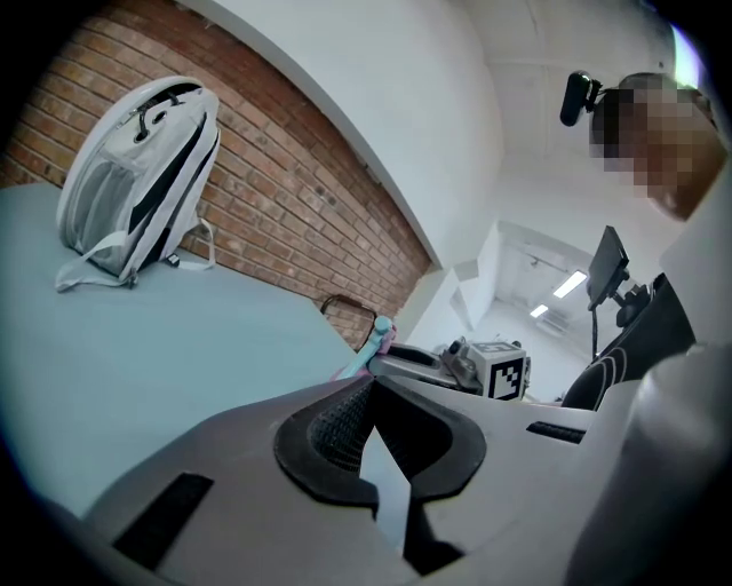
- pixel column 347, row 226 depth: 80.9 cm.
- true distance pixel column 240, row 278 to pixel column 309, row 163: 51.1 cm.
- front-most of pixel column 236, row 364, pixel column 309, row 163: Pixel column 236, row 364.
